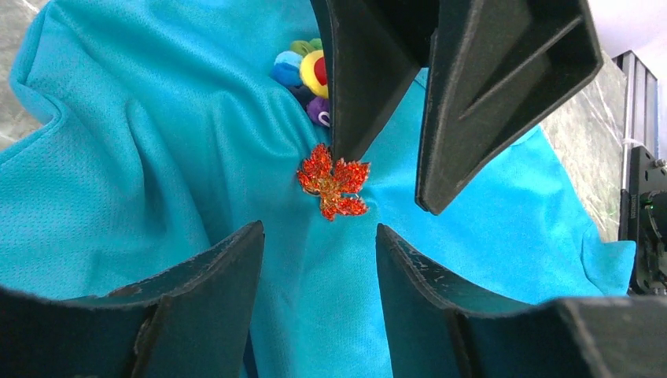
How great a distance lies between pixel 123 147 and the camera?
138mm

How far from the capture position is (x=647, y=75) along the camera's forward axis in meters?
0.527

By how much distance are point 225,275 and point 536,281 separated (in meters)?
0.235

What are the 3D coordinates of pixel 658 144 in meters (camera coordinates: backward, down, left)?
(-0.479, -0.066, -0.464)

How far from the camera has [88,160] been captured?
0.127 metres

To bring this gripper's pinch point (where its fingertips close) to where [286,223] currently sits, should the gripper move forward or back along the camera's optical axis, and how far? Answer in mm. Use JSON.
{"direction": "forward", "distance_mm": 38}

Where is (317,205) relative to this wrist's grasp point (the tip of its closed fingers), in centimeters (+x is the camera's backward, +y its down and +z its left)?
(-5.1, -0.9, 0.3)

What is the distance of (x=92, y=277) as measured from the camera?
142 millimetres

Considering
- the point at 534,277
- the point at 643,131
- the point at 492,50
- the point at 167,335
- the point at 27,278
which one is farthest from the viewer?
the point at 643,131

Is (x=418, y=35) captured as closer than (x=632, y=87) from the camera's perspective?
Yes

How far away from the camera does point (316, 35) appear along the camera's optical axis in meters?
0.240

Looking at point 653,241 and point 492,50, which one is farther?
point 653,241

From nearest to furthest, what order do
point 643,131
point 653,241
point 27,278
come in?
point 27,278, point 653,241, point 643,131

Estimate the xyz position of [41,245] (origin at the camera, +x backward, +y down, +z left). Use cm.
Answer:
(-13.1, 2.1, 11.3)

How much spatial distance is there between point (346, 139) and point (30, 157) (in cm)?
13.0

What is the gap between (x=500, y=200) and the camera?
279 millimetres

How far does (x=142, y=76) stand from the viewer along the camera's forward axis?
0.170 m

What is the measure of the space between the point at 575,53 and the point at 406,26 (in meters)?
0.081

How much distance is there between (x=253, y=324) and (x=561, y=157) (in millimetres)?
352

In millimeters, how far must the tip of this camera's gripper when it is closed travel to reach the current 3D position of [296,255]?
43

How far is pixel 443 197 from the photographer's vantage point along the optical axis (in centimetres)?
12.3

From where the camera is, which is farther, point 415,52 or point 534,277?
point 534,277

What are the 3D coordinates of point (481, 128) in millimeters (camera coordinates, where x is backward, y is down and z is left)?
(-122, -22, -54)

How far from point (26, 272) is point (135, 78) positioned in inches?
3.86

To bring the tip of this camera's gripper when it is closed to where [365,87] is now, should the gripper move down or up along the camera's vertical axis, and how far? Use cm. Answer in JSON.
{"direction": "up", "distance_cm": 7.2}

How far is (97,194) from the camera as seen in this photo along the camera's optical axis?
129 mm

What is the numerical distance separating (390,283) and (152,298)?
0.225 feet
